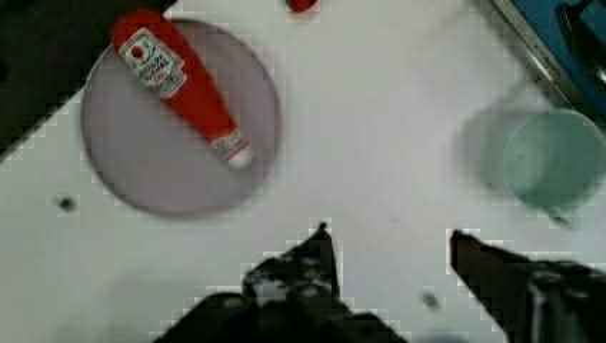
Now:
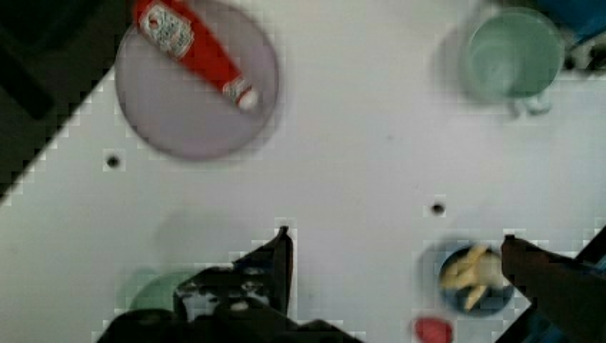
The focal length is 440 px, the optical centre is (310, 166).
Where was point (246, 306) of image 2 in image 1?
on the gripper
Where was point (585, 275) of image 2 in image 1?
on the gripper
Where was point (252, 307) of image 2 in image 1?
on the gripper
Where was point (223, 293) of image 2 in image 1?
on the gripper
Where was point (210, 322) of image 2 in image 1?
on the gripper
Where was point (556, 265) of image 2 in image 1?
on the gripper
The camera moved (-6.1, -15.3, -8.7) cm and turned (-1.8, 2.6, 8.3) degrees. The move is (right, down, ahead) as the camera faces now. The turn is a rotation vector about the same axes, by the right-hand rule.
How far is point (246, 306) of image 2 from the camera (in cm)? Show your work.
In image 1: it moves with the camera, so can't triangulate
Depth by eye: about 10.1 cm
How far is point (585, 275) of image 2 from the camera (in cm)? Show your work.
In image 1: it moves with the camera, so can't triangulate
Depth by eye: about 12.7 cm
